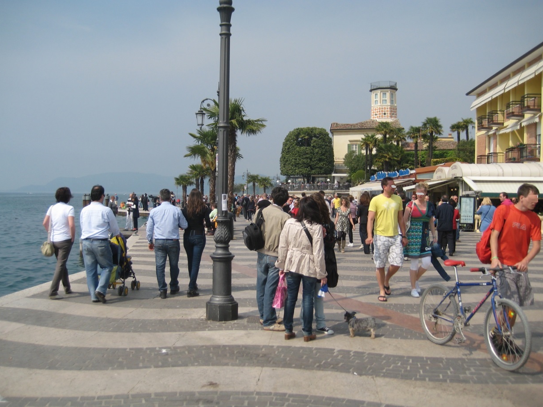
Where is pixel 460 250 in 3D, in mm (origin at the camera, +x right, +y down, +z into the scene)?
(5849, 1444, 14836)

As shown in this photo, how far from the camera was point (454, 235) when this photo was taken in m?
13.3

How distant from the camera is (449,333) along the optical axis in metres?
5.28

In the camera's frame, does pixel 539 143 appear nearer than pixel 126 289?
No

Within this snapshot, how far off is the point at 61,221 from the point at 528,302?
6.72 metres

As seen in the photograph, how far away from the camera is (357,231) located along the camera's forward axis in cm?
2308

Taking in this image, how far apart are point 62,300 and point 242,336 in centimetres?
365

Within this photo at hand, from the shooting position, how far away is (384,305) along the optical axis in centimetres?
737

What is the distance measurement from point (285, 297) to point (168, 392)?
1.91 m

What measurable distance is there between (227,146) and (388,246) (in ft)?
9.87

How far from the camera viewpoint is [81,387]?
172 inches

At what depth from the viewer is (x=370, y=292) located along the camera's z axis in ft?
27.3

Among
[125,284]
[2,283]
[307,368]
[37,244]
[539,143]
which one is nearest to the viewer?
[307,368]

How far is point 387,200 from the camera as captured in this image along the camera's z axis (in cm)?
761

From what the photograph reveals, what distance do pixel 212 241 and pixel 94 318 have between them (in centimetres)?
1140

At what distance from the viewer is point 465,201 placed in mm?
22578

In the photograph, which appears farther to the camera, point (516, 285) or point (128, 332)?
point (128, 332)

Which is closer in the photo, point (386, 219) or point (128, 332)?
point (128, 332)

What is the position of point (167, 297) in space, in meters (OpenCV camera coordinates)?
(-1.73, 1.57, 8.02)

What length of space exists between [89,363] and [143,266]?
6450mm

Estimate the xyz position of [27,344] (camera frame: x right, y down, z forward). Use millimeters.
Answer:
(-2838, 1648, 5594)

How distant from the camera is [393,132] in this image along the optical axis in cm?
7244

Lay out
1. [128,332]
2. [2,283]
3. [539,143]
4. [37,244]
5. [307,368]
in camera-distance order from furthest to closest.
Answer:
[539,143]
[37,244]
[2,283]
[128,332]
[307,368]
